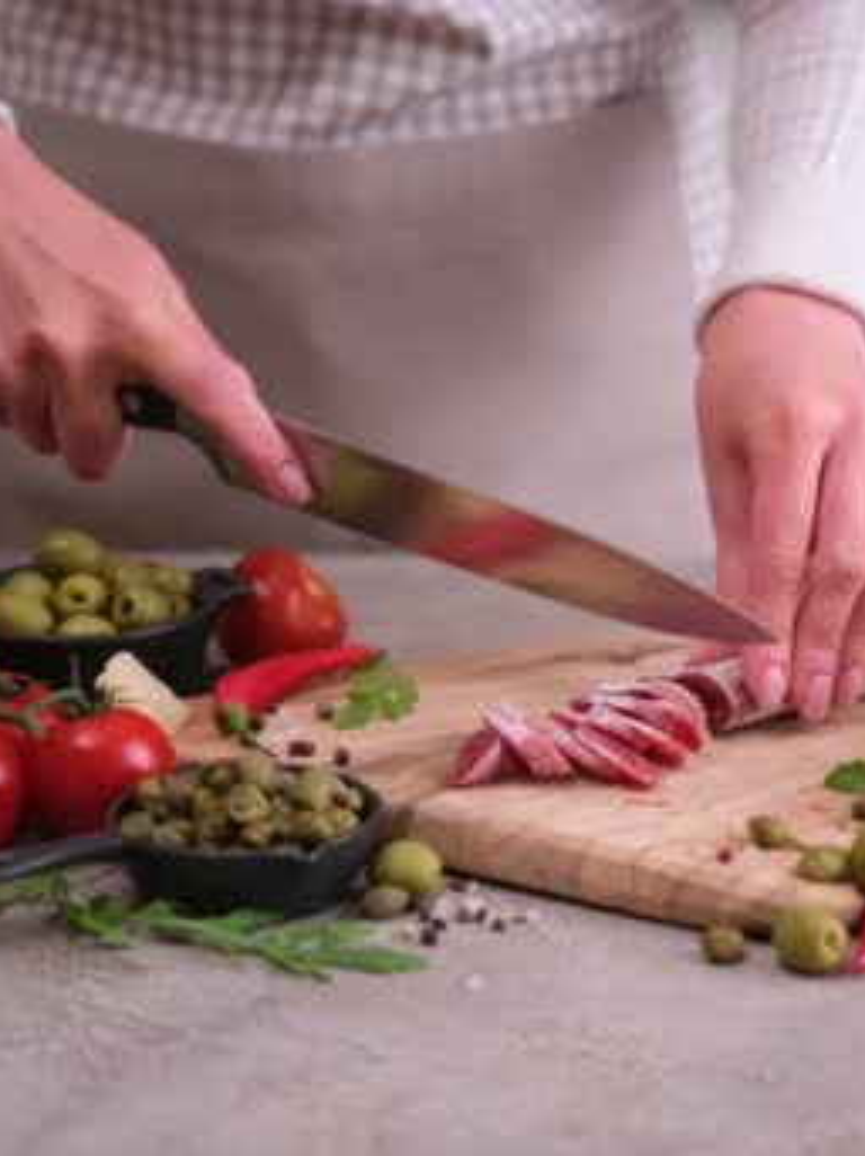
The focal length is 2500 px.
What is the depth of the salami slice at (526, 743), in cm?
131.2
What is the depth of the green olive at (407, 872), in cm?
120.9
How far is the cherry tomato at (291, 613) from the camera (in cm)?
156.6
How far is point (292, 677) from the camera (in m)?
1.473
